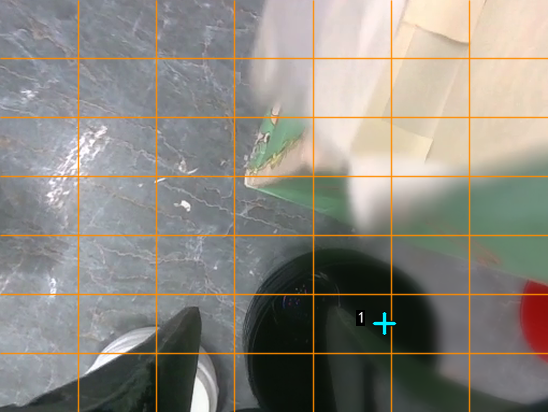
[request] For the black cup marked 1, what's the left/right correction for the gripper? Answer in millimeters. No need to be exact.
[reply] 61 mm to the right
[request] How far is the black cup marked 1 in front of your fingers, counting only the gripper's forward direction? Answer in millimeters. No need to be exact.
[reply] approximately 33 mm
